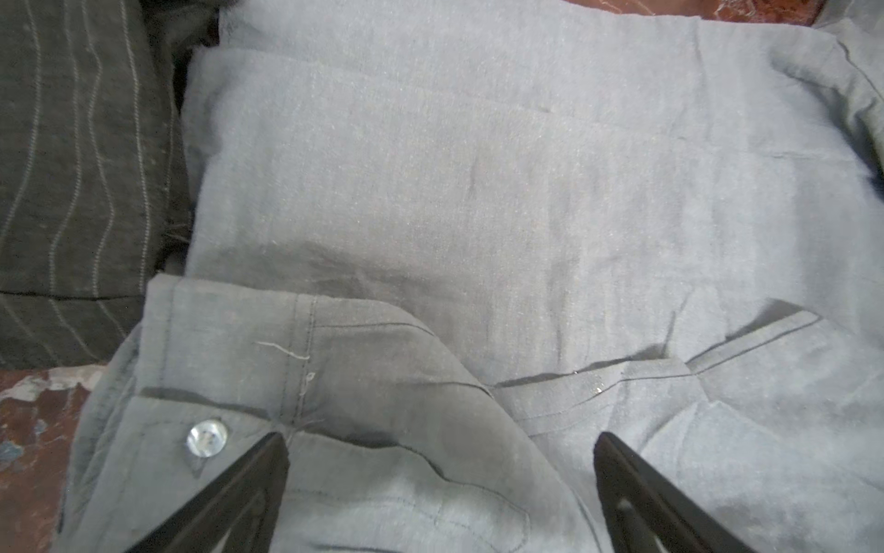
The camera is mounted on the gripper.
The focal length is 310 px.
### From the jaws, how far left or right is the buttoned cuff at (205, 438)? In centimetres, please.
Left by 7.8 cm.

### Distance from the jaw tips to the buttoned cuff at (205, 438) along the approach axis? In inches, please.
About 0.4 in.

